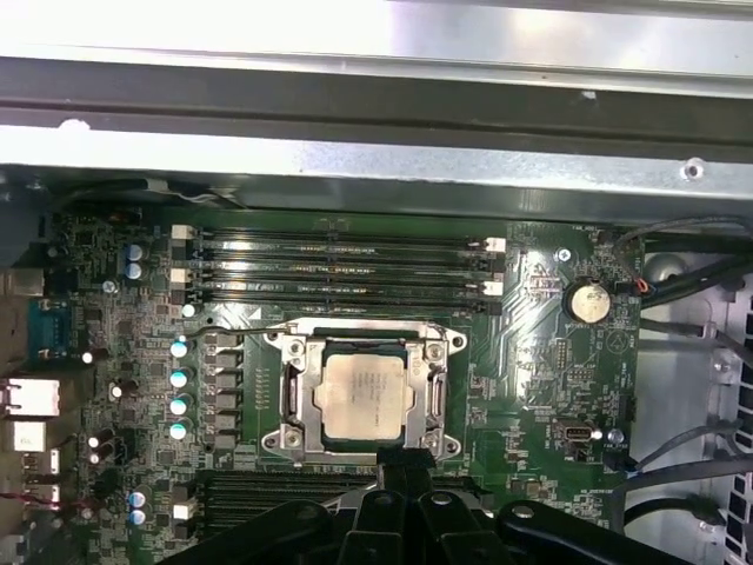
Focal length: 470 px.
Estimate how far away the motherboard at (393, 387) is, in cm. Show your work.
Actual size ≈ 30.3 cm
Opposite edges: (16, 384), (632, 390)
Size in pixels = √((632 − 16)² + (390 − 384)²) = 616 px
Depth = focal length × actual size / size in pixels = 470 × 30.3 / 616 = 23.1 cm
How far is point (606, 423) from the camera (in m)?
0.249
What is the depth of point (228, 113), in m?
0.085
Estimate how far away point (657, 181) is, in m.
0.090
